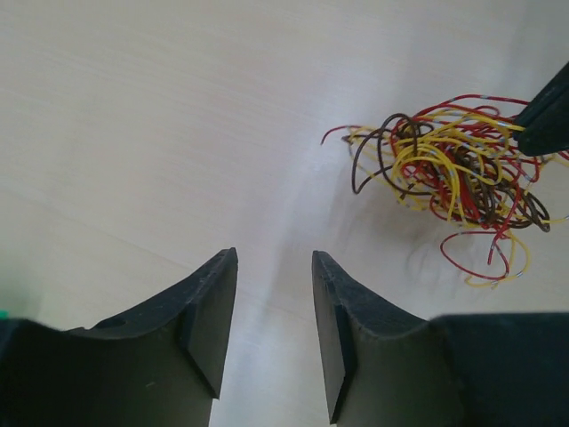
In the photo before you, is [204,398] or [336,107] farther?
[336,107]

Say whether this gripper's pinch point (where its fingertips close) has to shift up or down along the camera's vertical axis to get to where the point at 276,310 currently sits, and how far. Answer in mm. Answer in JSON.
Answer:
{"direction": "down", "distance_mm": 48}

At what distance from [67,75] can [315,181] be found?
220 millimetres

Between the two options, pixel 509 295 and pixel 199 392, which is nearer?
pixel 199 392

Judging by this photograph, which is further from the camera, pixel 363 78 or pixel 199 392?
pixel 363 78

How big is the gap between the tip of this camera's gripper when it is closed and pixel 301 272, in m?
0.098

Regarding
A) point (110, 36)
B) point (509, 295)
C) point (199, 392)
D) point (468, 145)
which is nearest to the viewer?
point (199, 392)

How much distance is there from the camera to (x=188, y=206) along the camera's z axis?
0.257m

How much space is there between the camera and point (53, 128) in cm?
27.4

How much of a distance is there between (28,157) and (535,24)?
1.316 ft

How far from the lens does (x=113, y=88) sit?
0.275m

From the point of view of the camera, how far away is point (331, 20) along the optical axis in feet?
0.884

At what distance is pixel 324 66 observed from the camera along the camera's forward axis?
264 mm

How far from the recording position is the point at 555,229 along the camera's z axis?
235 millimetres

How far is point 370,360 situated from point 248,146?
226 millimetres

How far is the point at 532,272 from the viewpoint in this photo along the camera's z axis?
23.3 cm

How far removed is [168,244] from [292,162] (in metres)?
0.109

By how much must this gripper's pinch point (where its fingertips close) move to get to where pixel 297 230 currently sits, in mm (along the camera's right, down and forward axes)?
(13, -7, 99)

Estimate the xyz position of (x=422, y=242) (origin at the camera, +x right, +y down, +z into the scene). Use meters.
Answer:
(0.094, 0.017, 0.241)

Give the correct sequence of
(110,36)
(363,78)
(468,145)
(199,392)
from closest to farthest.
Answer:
(199,392) → (468,145) → (363,78) → (110,36)

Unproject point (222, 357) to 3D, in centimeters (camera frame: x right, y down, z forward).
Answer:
(-2.2, 4.7, 11.6)

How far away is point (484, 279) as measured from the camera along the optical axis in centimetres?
23.4

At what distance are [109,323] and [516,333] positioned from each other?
0.239ft

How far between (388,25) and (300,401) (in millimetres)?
282

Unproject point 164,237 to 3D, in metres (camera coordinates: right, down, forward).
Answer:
(-0.090, 0.014, 0.255)

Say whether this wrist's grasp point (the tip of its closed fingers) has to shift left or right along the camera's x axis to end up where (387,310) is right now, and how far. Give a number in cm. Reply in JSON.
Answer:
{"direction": "right", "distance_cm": 3.0}

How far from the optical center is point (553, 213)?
0.237m
